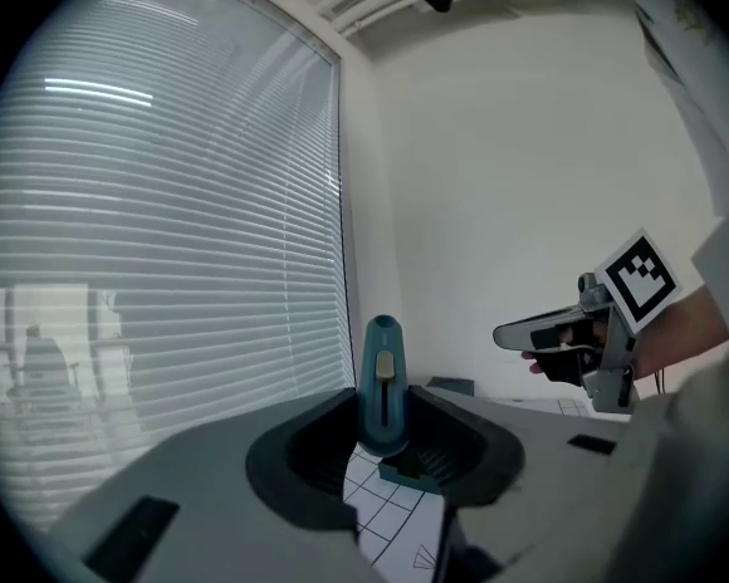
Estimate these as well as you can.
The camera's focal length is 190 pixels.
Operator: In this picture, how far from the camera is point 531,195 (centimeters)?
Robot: 44.4 centimeters.
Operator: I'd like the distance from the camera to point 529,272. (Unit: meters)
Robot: 0.454 meters.
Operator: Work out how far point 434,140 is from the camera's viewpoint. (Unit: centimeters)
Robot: 63.5 centimeters.
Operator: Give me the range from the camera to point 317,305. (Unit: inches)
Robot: 17.4 inches.
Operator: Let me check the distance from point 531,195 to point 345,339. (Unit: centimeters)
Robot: 72.8 centimeters.
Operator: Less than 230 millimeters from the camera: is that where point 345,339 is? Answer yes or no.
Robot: No.
